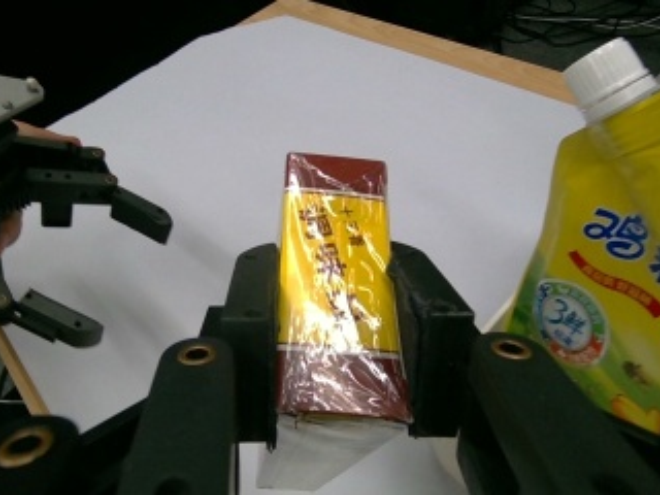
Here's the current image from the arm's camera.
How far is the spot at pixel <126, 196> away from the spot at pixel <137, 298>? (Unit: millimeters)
126 mm
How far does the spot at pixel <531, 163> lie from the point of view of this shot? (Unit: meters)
0.404 m
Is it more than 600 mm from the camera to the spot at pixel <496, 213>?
no
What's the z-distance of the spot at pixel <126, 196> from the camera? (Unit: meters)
0.258 m
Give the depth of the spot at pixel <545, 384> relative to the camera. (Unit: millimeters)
65 mm
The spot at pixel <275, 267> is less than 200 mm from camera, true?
yes
